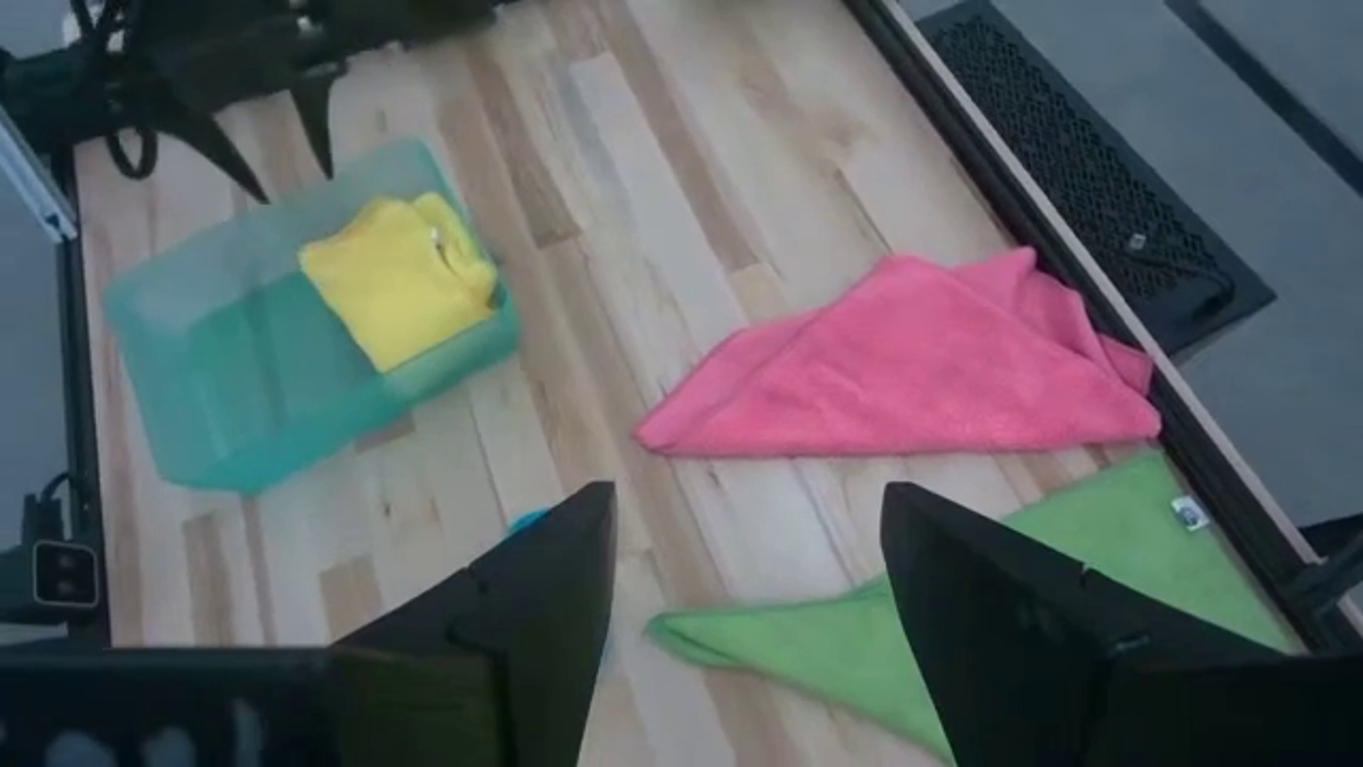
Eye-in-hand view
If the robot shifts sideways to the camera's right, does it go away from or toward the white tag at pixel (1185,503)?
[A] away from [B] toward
[B]
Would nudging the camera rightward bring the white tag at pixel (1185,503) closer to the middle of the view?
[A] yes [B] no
[A]
